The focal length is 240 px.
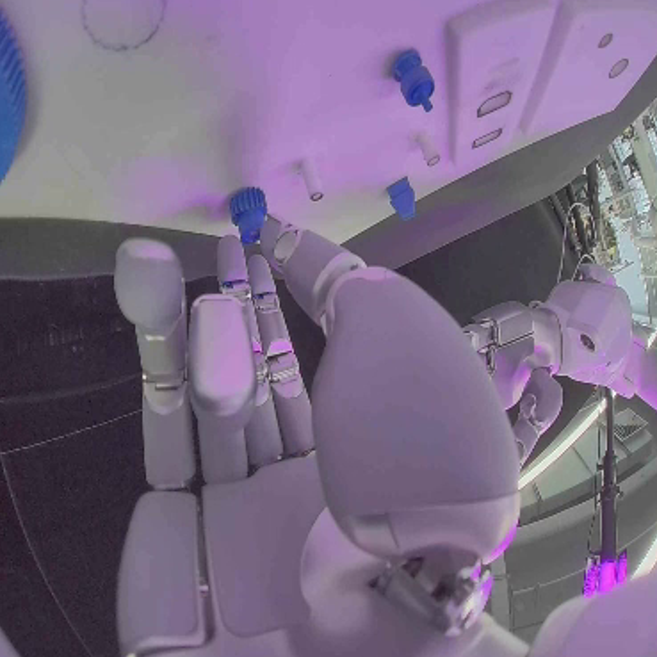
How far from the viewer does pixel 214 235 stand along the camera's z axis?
0.527 feet

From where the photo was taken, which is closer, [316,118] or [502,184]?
[316,118]

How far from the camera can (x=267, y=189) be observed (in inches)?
5.34

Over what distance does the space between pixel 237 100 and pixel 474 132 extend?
5.88 inches

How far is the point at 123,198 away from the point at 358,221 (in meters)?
0.210

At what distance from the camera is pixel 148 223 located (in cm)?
11.2

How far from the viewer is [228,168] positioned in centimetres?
10.5

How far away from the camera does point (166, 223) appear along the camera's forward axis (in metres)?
0.121

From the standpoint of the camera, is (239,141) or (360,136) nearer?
(239,141)

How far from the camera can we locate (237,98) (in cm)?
7.1

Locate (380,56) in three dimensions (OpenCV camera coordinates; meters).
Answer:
(0.021, -0.088, 0.071)

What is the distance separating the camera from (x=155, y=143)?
7.0 centimetres

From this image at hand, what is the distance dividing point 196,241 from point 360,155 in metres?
0.125

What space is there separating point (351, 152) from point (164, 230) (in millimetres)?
125

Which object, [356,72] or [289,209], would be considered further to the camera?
[289,209]

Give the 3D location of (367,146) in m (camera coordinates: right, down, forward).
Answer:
(0.024, -0.089, 0.129)

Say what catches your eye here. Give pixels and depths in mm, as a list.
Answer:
- small blue peg [248,210]: 125 mm

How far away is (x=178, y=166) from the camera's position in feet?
0.289
